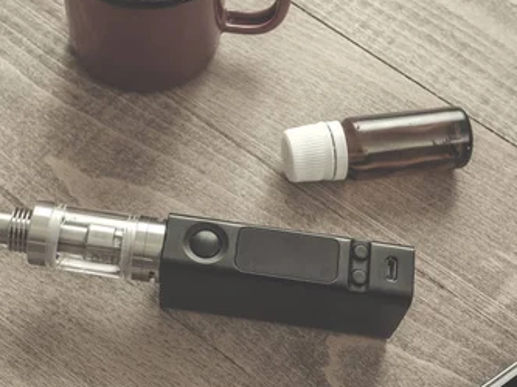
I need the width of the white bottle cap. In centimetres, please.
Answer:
2.1cm
